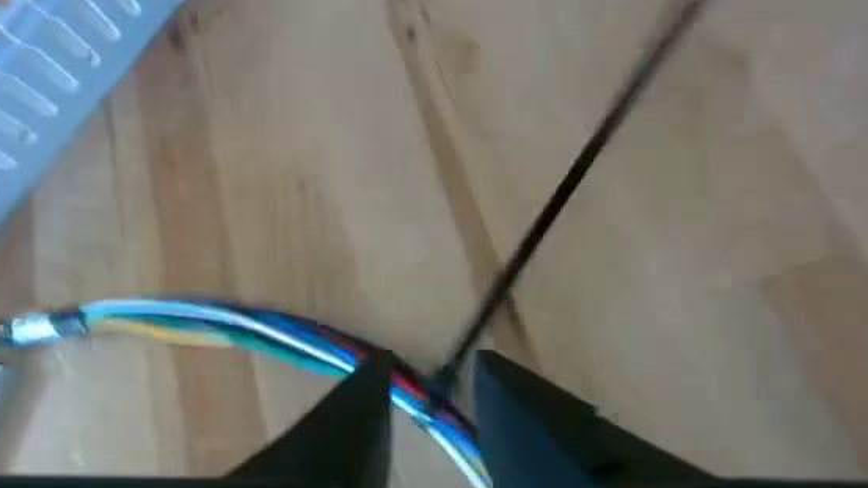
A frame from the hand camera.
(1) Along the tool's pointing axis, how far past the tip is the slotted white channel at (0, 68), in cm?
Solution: 11.1 centimeters
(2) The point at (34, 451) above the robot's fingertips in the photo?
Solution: No
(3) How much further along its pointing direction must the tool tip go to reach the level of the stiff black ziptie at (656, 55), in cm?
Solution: 9.0 centimeters
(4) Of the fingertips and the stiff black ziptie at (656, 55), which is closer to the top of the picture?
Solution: The stiff black ziptie at (656, 55)
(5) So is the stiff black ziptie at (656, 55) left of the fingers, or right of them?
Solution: Right
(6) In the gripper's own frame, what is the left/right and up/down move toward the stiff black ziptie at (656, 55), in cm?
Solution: 8.2 centimeters right and 7.0 centimeters up
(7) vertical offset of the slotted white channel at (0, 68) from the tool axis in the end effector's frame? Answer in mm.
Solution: 68 millimeters up
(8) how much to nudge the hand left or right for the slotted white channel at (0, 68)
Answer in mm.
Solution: 156 millimeters left
